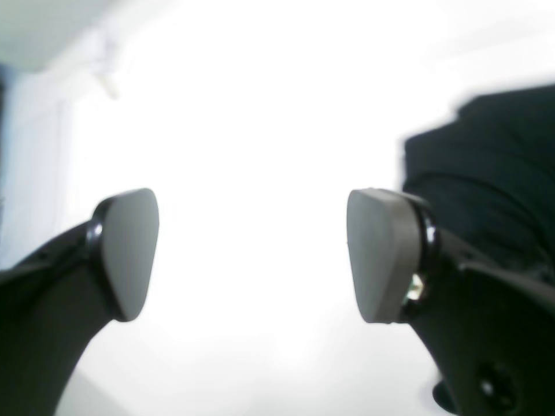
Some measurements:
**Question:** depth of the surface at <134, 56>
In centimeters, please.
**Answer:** 49.7

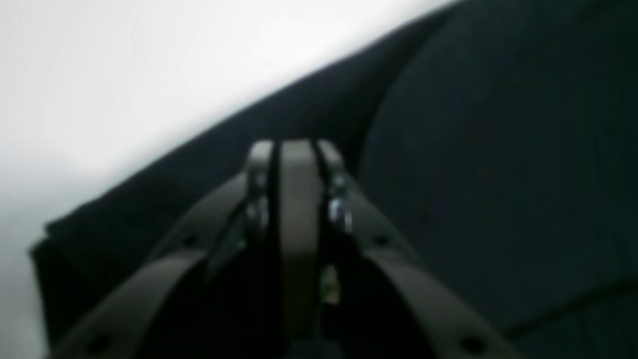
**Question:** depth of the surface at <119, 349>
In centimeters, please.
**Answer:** 6.0

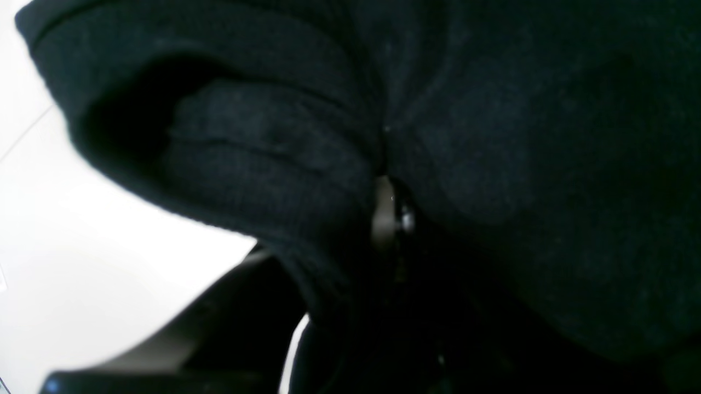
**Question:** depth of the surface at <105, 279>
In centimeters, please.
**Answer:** 18.4

